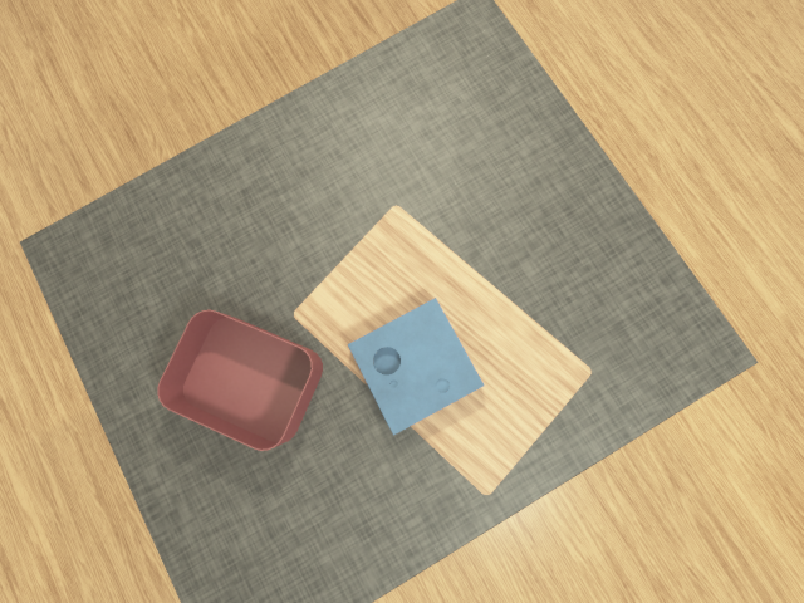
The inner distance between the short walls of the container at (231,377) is 18.8 centimeters.
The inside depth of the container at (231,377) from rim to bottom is 6.7 centimeters.
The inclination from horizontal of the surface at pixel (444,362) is 0 deg.
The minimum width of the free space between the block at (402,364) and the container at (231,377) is 4.9 centimeters.
